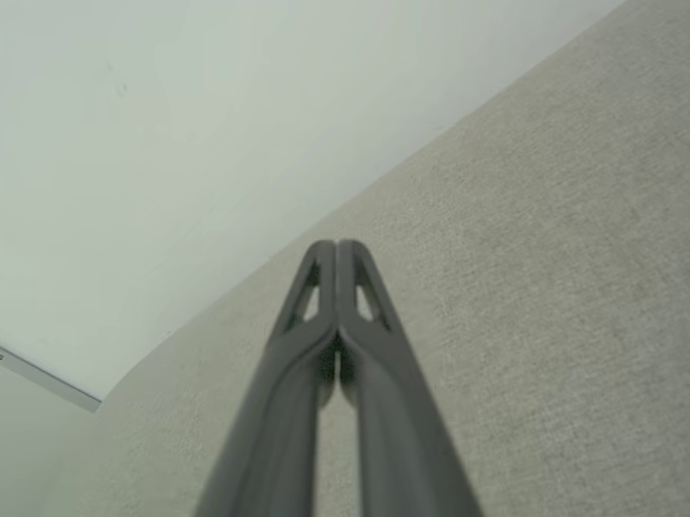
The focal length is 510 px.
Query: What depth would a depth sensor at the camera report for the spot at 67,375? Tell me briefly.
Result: Maybe 109.1 cm.
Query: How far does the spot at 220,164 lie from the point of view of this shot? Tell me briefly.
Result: I'd say 70.9 cm.
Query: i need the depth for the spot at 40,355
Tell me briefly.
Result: It's 105.8 cm away.
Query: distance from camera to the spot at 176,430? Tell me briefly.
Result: Roughly 46.4 cm.
